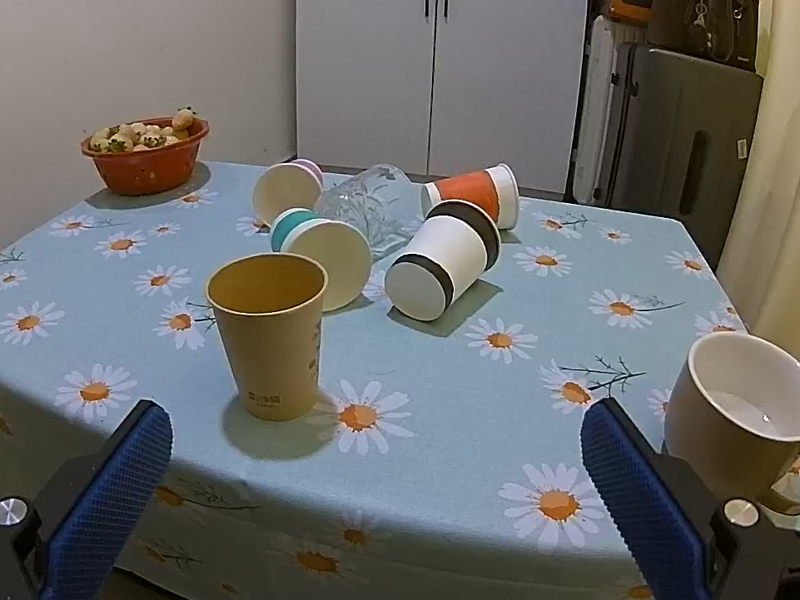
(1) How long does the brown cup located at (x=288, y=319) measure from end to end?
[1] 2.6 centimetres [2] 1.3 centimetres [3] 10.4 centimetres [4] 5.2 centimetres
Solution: 3
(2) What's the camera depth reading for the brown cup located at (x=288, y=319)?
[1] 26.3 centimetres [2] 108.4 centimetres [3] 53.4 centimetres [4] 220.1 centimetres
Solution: 1
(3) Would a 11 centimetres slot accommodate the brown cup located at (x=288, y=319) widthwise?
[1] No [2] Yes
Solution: 2
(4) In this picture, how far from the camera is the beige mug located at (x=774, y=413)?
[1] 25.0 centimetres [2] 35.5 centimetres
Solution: 1
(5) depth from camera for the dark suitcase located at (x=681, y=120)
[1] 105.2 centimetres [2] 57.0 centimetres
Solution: 1
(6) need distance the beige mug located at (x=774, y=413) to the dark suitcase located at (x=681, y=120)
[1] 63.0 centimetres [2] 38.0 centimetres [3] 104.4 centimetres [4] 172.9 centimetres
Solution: 3
